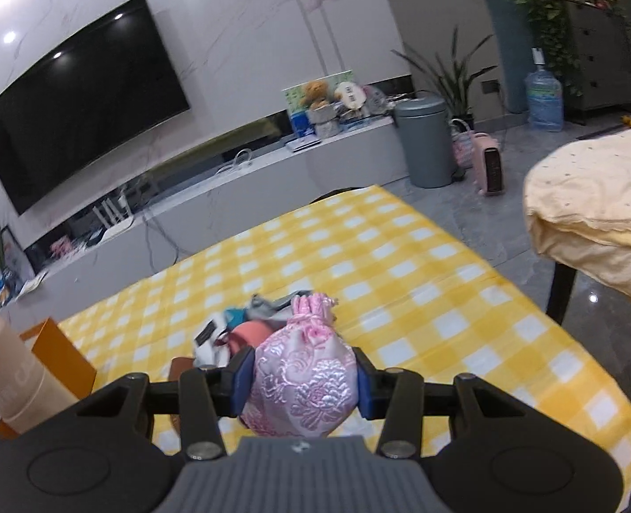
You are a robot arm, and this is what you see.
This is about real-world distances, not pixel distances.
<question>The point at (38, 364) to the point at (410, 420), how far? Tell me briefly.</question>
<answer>0.34 metres</answer>
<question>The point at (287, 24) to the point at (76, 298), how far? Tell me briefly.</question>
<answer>1.82 metres</answer>
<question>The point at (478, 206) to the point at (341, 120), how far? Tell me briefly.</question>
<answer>0.78 metres</answer>
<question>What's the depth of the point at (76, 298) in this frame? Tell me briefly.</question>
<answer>Its depth is about 1.47 metres.</answer>
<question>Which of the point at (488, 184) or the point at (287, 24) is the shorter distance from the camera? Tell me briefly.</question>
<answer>The nearer one is the point at (488, 184).</answer>
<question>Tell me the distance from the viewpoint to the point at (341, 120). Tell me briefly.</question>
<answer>About 1.56 metres.</answer>
